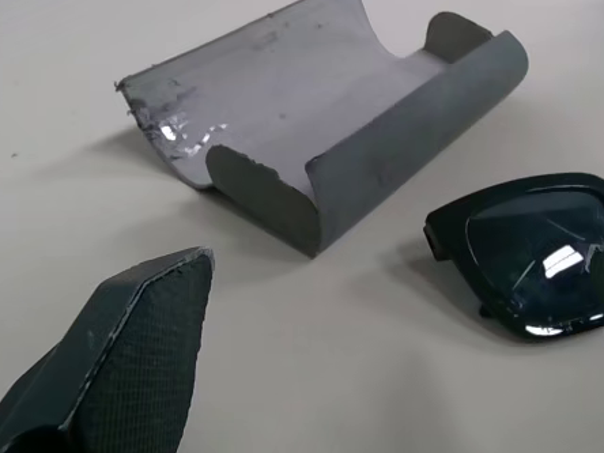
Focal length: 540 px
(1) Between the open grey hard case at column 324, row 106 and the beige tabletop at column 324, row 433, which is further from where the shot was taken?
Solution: The open grey hard case sits farther back.
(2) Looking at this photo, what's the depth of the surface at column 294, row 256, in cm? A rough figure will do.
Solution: It's 19 centimeters away.
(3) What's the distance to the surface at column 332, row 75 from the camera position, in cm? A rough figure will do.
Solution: It's 29 centimeters away.
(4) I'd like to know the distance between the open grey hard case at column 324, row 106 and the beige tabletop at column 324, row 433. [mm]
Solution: It comes to 170 millimeters.
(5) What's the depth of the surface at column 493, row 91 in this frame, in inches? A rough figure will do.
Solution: Somewhere near 10 inches.
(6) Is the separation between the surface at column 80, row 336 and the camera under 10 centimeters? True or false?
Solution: true
